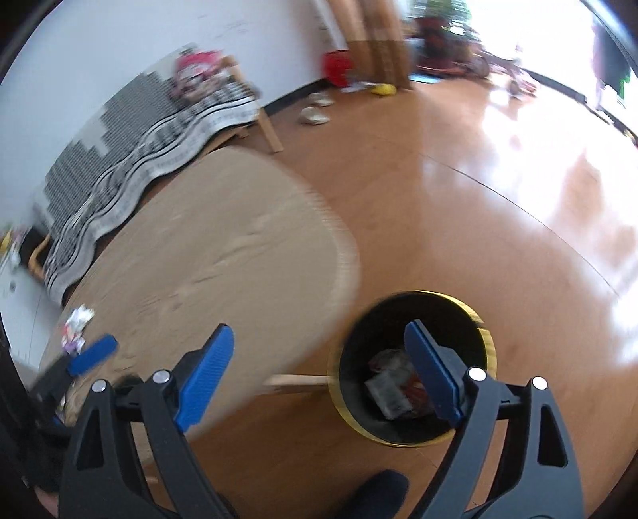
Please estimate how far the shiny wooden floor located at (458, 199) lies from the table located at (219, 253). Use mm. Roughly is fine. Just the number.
848

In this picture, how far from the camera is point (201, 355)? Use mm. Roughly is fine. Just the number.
87

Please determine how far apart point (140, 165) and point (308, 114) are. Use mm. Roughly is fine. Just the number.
1096

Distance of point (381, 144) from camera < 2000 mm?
yes

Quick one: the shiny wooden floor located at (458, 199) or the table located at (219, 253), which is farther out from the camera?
shiny wooden floor

